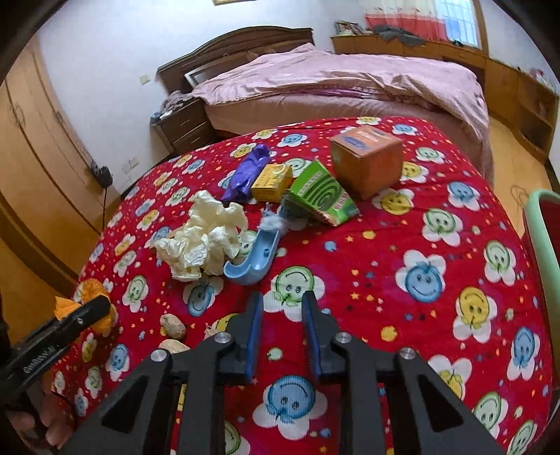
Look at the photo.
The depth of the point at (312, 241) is 0.16m.
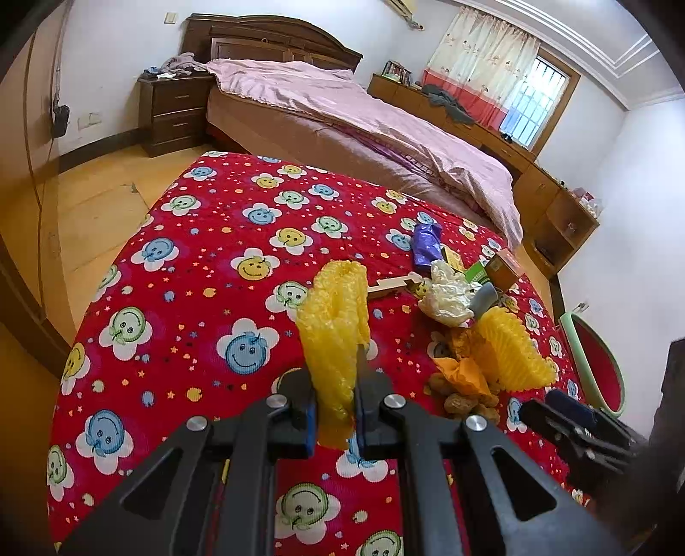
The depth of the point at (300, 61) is 1.64m.
